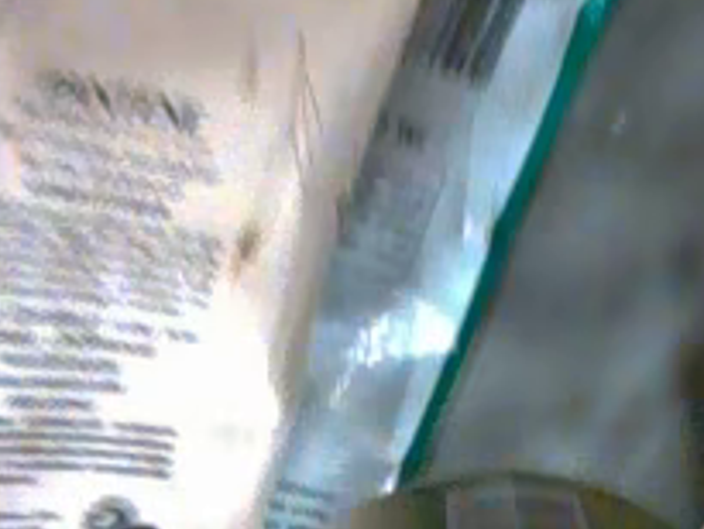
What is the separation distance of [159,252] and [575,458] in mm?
89

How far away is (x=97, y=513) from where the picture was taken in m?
0.18

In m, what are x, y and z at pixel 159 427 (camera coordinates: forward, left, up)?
(0.180, 0.028, -0.025)

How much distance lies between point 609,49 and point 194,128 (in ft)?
0.25

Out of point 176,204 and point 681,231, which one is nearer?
point 176,204

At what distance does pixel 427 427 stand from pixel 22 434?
0.07m

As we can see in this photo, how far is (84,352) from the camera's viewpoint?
17.5cm

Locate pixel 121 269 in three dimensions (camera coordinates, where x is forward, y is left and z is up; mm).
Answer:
(173, 32, 0)

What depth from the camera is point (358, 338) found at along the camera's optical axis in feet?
0.66

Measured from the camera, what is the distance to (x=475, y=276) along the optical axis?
0.670ft

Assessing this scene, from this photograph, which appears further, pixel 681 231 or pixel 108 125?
pixel 681 231

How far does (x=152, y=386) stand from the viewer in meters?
0.18

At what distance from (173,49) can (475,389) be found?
84 mm

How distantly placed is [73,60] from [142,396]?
0.05 meters

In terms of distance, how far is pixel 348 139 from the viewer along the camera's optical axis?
0.18 m

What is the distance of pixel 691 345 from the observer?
20.8 centimetres

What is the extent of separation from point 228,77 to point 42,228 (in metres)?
0.03

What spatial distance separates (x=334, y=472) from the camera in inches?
8.11

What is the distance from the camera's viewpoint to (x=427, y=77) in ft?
0.63

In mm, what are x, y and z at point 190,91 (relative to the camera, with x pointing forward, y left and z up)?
(169, 23, 25)
